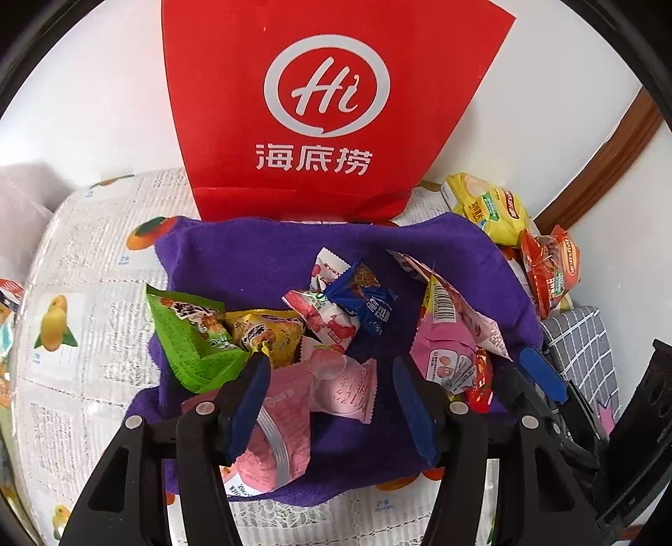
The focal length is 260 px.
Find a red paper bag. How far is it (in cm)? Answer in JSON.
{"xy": [309, 111], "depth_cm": 14.9}
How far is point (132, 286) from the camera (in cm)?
19.8
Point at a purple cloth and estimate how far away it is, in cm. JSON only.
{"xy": [243, 262], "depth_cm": 21.1}
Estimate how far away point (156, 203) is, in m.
0.25
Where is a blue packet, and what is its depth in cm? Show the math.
Position in the image: (355, 290)
Opposite edges: (339, 275), (388, 319)
Apparent span = sqrt((388 - 339)^2 + (319 - 275)^2) = 66 px
True span: about 5.8 cm
Depth = focal length * true span / apparent span = 260 * 5.8 / 66 = 22.8 cm
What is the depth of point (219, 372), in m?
0.14
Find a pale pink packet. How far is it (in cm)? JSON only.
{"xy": [344, 385], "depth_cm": 18.0}
